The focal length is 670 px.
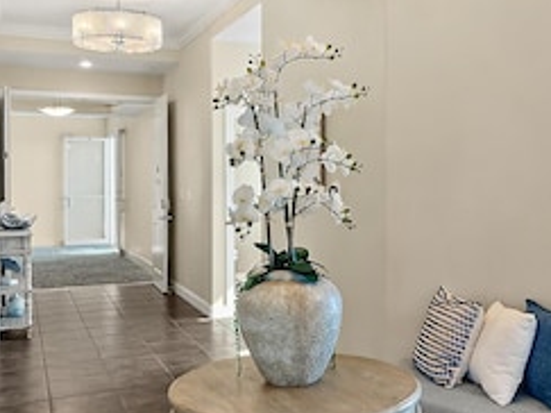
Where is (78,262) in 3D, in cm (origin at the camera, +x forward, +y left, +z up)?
(1161, 327, -92)

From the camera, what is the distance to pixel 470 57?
330 cm

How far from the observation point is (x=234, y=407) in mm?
1880

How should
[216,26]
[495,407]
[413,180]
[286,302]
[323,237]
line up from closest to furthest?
[286,302] → [495,407] → [413,180] → [323,237] → [216,26]

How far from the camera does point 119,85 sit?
355 inches

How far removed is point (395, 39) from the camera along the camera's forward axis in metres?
3.65

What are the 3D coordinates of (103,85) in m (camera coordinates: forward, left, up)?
(8.90, 2.21, 1.59)

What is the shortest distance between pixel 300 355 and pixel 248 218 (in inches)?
17.2

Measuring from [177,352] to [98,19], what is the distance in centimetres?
277

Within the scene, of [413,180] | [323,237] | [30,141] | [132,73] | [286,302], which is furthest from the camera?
[30,141]

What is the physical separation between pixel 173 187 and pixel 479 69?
5.60 metres

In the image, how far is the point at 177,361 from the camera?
5379 mm

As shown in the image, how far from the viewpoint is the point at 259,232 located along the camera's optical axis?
7.20 m

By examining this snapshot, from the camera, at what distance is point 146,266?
10.8 m

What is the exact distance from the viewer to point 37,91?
8476 millimetres

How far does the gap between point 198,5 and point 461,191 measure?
12.9 feet

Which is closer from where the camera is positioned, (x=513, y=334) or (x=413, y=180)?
(x=513, y=334)

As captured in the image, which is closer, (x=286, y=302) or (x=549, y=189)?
(x=286, y=302)

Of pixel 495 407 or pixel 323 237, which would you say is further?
pixel 323 237

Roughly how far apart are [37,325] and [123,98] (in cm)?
349

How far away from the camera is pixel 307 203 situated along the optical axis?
2.10 m

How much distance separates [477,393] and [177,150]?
5.94 metres

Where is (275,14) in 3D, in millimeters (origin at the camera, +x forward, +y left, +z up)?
(5094, -17, 1465)
